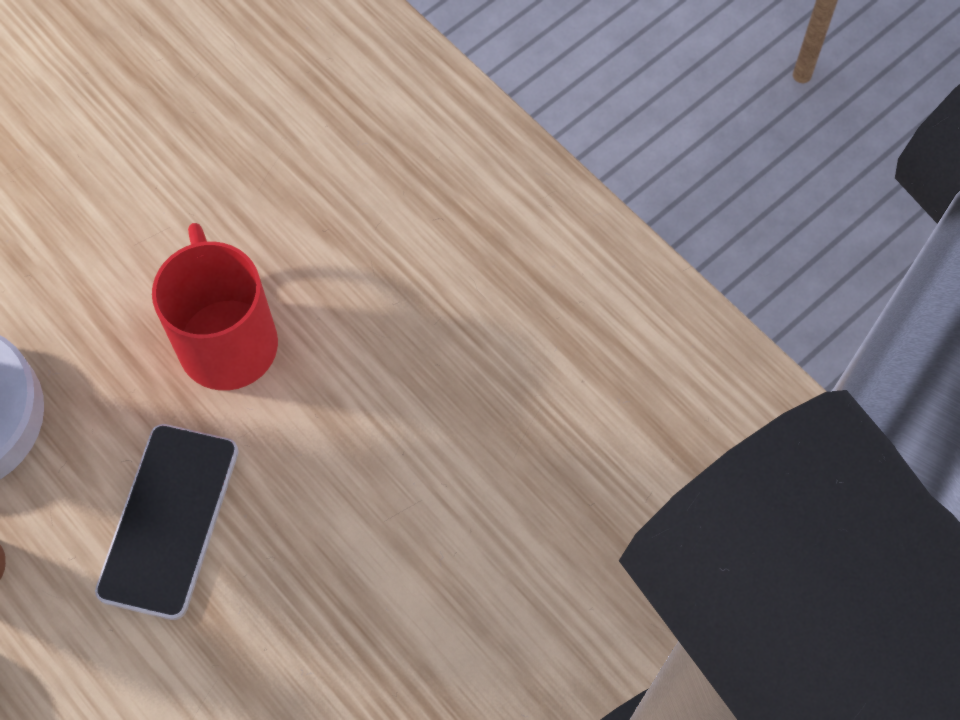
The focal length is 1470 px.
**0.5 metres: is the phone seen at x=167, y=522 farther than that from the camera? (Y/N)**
Y

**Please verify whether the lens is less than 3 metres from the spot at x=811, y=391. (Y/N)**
Y

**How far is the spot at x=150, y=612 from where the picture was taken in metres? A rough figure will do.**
approx. 1.06 metres

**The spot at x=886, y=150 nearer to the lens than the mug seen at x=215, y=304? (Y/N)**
N

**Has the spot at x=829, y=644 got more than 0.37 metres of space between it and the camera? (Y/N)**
Y

